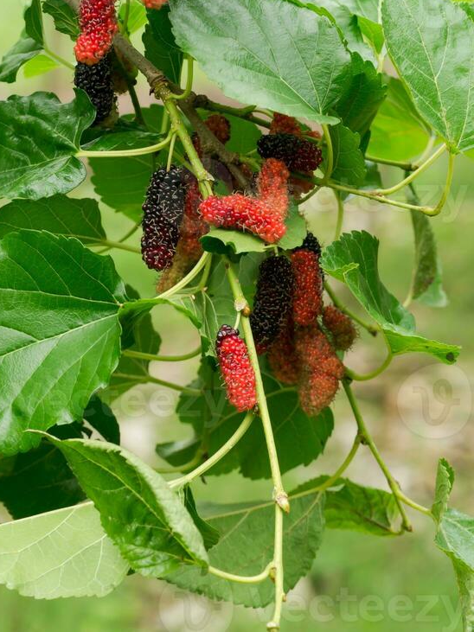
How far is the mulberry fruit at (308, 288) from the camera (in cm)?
72.0
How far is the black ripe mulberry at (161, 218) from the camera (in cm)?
71.1
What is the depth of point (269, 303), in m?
0.712
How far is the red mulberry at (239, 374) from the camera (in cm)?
68.8
